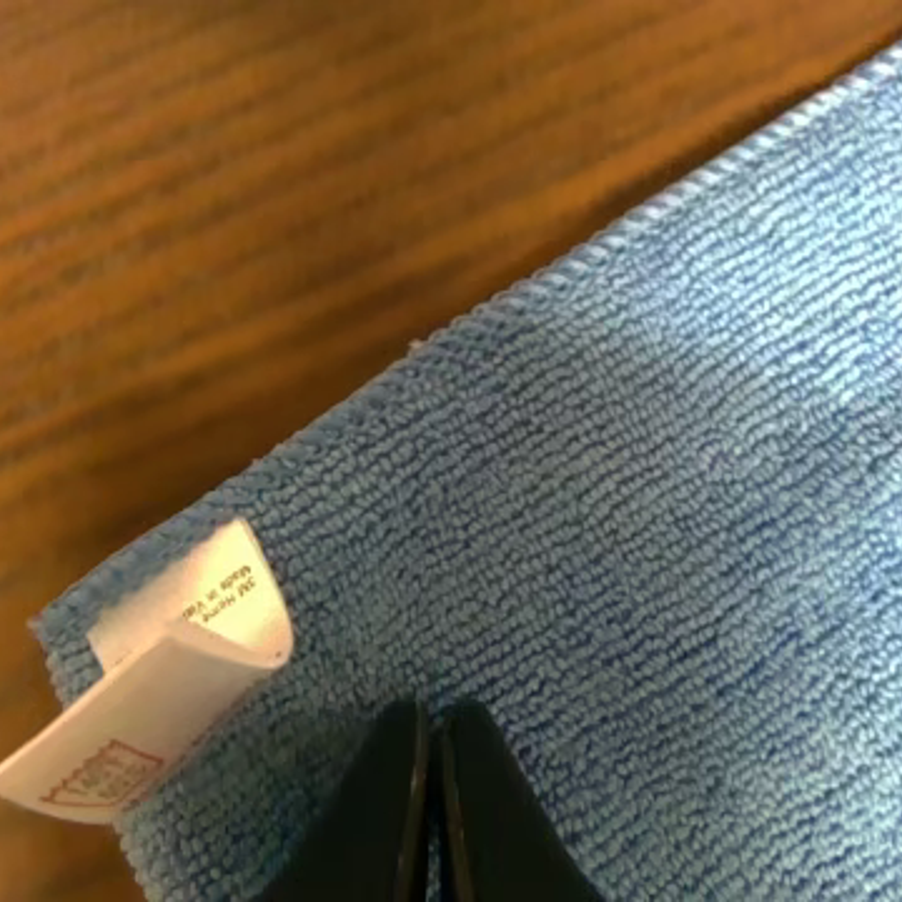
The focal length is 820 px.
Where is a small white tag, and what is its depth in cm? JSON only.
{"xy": [191, 640], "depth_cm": 8.9}
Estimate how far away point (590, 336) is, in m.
0.10
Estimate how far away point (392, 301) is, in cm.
10.5
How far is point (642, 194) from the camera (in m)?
0.11
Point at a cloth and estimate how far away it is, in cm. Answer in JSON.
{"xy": [765, 509], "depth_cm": 10.1}
